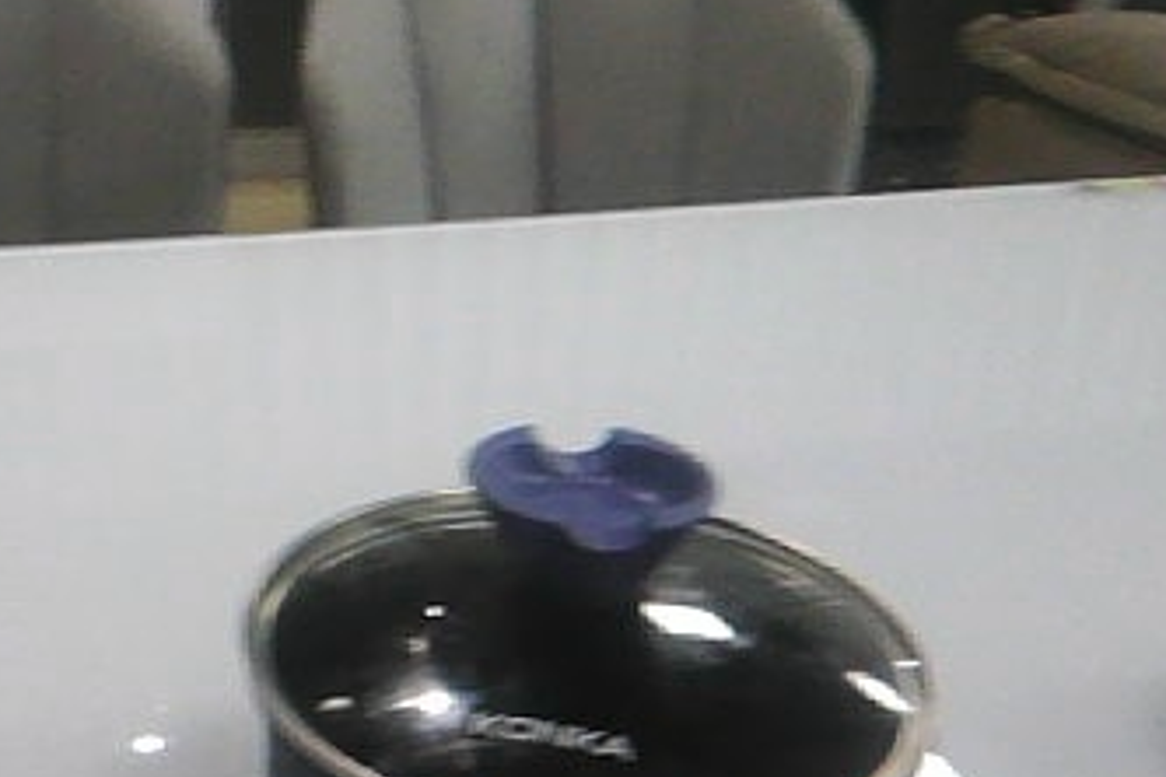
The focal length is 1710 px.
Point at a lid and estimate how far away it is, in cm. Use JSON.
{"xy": [667, 691], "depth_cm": 39.5}
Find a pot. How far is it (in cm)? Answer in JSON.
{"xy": [551, 666], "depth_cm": 40.0}
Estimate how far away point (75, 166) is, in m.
1.34
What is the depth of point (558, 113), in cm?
145.0
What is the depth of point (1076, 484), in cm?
72.0
